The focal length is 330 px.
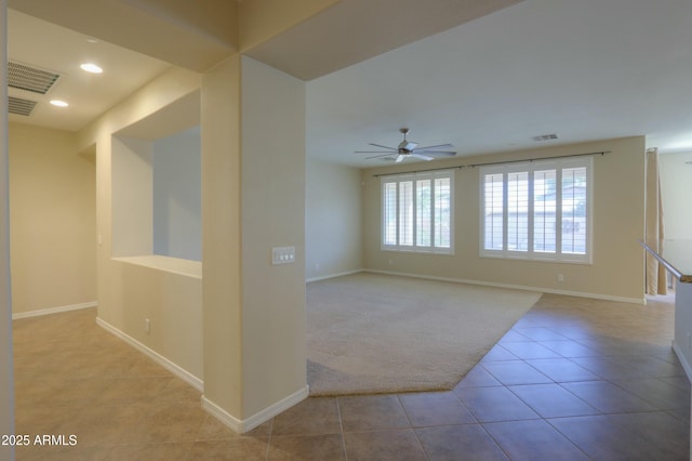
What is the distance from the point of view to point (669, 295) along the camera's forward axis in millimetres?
5789

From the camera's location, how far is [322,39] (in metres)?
1.84

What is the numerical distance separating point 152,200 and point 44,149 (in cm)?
177

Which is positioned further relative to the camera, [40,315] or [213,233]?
[40,315]

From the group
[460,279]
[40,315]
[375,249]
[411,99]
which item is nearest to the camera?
[411,99]

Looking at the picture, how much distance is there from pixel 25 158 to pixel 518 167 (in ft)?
26.2

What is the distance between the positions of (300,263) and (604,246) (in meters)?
5.69

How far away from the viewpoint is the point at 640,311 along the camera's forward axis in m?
4.84

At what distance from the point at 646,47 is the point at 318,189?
18.7ft

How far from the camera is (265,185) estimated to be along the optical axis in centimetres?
218

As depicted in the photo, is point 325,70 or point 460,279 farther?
point 460,279

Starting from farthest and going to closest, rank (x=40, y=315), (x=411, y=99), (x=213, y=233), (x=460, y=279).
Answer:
(x=460, y=279) → (x=40, y=315) → (x=411, y=99) → (x=213, y=233)

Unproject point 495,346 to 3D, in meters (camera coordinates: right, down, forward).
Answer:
(1.62, 1.26, 3.52)

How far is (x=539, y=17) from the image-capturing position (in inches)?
86.7

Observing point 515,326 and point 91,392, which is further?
point 515,326

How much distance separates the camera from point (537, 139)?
5.46 metres

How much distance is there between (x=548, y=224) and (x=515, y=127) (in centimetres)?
226

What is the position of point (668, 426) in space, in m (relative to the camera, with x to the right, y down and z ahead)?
(2.11, 1.28, 2.13)

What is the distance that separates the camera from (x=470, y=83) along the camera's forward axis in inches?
128

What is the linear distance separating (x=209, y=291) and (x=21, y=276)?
4227 millimetres

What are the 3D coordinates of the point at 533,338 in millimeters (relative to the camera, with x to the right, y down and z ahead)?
(2165, 1242, 3762)

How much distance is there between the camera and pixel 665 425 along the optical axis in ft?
7.04

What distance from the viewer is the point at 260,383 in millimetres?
2184
